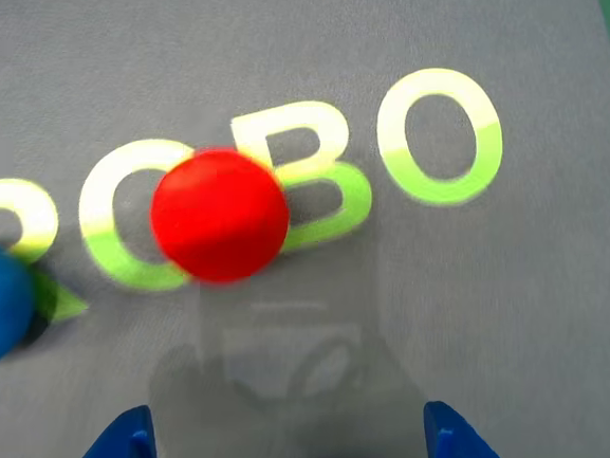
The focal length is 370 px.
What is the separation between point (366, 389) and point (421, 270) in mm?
43

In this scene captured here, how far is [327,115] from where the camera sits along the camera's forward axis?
12.3 centimetres

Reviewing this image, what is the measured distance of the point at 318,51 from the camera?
0.408ft

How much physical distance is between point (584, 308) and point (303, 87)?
124mm

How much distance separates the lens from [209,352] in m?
0.12

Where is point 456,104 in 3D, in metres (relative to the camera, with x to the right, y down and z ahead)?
(0.053, -0.044, 0.128)

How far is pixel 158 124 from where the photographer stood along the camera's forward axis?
118mm

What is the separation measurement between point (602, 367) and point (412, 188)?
0.09 meters

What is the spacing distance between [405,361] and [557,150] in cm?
9.3

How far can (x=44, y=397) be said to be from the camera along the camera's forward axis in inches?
4.33

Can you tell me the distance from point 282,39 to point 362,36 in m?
0.03

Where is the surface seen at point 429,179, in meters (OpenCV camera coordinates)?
(0.043, -0.017, 0.125)

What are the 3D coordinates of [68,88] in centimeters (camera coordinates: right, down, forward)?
(-7.4, -4.4, 11.6)

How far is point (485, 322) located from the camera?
12.3 centimetres

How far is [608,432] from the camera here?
124mm

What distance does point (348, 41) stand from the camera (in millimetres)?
126

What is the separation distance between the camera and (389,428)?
0.12 meters

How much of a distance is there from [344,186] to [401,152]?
0.076 ft
